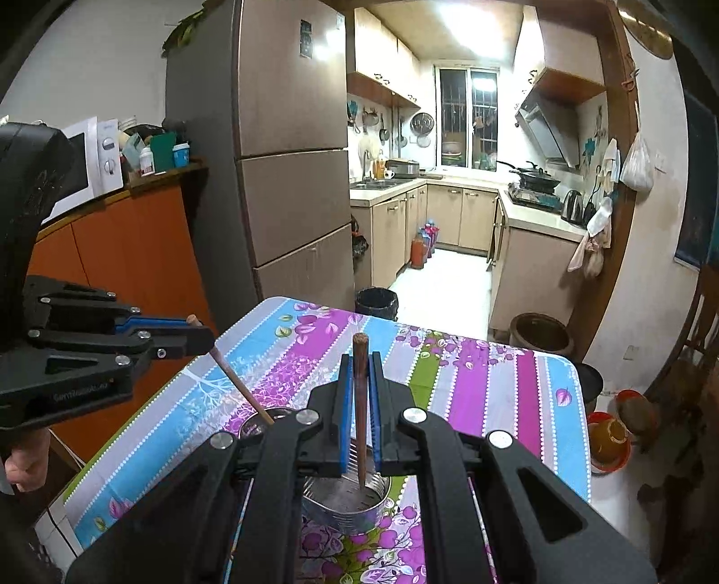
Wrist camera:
Is the camera more than 60 millimeters away from the thin utensil located at column 360, row 382?
a. Yes
b. No

a. Yes

Measure how far point column 472, row 301 and the thin utensil located at column 360, row 382 are from each other.
a. 2137 millimeters
b. 1084 millimeters

a. 2137 millimeters

Compare the depth of point column 519, row 395 and point column 472, row 301; which is closer to the camera?
a. point column 472, row 301
b. point column 519, row 395

b. point column 519, row 395

Point column 189, row 380 and point column 388, row 452: which is further from the camera?
a. point column 388, row 452
b. point column 189, row 380

b. point column 189, row 380

